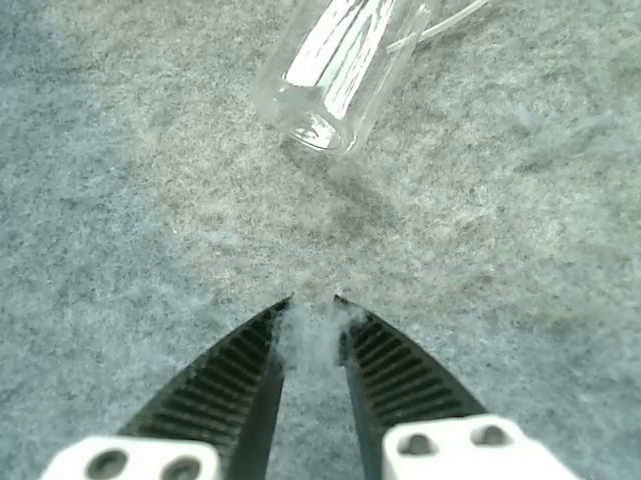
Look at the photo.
Query: Find the depth of the spot at pixel <121, 255>. A rough figure will do.
Result: 7in
Query: Let me know the depth of the spot at pixel <284, 41>. A rough figure will do.
Result: 7in
Query: Is the spot at pixel <548, 93> or is the spot at pixel <121, 455> the farther one from the camera?
Result: the spot at pixel <548, 93>
Query: From the camera's point of view, is the spot at pixel <328, 158> more than 2.7in away? (Y/N)
Result: Y
